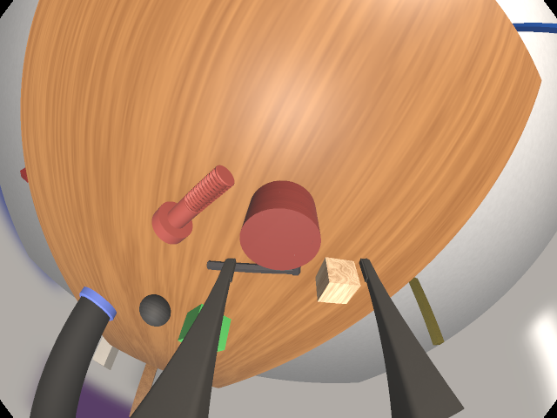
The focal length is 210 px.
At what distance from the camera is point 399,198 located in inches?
5.48

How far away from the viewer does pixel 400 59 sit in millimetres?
89

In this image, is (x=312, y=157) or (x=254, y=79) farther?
(x=312, y=157)

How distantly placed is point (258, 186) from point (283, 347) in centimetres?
28.5

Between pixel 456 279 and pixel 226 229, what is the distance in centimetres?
244.5

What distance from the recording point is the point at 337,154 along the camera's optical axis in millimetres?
126

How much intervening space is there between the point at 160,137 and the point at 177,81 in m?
0.040

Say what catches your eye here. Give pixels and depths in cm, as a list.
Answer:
- cube [337, 280]: 15.2 cm
- ball [155, 310]: 20.0 cm
- cylinder [281, 226]: 11.4 cm
- hex key [251, 268]: 17.5 cm
- bolt [190, 206]: 12.6 cm

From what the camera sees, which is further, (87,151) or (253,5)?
(87,151)

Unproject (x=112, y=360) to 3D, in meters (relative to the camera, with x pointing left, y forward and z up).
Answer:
(1.482, 1.098, -1.357)

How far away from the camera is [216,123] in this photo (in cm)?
11.9

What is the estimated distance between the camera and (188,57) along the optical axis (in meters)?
0.095

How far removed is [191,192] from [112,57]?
0.405 feet

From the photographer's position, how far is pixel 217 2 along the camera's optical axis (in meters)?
0.076

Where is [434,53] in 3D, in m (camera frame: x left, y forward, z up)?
(-0.100, 0.081, 0.099)

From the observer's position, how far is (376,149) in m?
0.121

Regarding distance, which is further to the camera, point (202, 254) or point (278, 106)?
point (202, 254)

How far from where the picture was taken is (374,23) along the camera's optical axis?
7.9 centimetres
